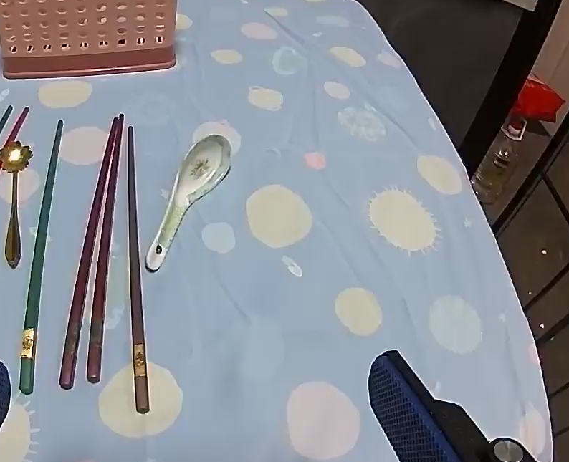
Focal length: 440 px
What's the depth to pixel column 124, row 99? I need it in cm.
38.0 centimeters
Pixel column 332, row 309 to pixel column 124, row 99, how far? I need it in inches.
10.4 inches
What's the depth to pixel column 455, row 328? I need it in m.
0.303 meters
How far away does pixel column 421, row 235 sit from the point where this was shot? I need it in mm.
353 millimeters
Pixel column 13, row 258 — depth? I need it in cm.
25.3 centimeters
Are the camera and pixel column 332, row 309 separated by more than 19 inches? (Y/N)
N
